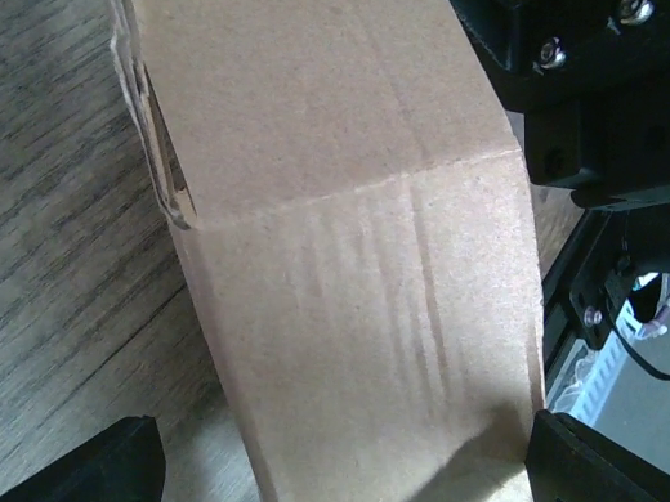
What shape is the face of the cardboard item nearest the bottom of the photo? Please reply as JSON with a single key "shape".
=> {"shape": "rectangular"}
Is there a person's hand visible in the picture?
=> No, there isn't.
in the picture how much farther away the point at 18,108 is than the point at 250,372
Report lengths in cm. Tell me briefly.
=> Approximately 9.4 centimetres.
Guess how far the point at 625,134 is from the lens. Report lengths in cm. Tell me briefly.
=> Maybe 11.8 centimetres.
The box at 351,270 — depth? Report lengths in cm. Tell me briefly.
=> Roughly 7.5 centimetres from the viewpoint.
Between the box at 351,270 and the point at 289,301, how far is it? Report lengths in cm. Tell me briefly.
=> It comes to 1.0 centimetres.
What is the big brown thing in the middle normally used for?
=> It is a cardboard box, normally used for packing, storing or shipping things.
